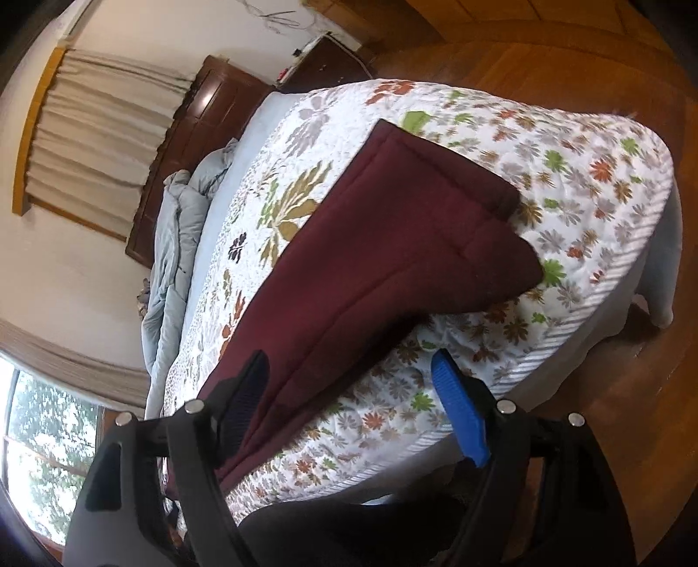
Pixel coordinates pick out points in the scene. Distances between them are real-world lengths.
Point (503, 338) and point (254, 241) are 32.4 centimetres apart.
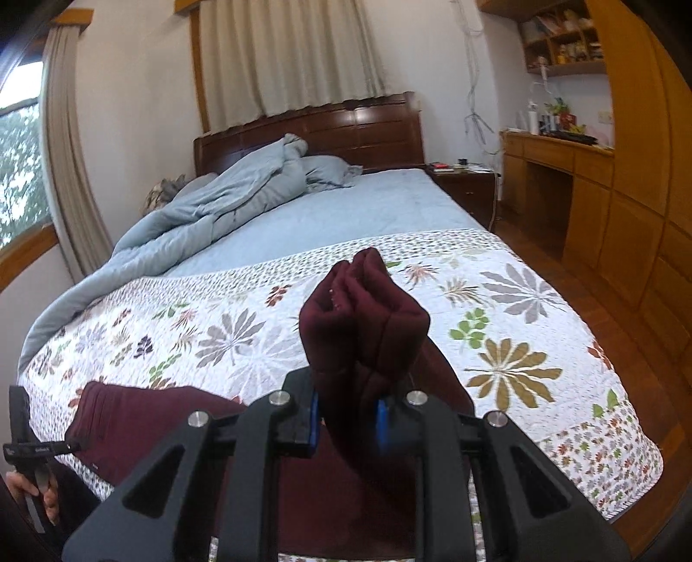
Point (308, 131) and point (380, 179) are 74.8 centimetres apart.
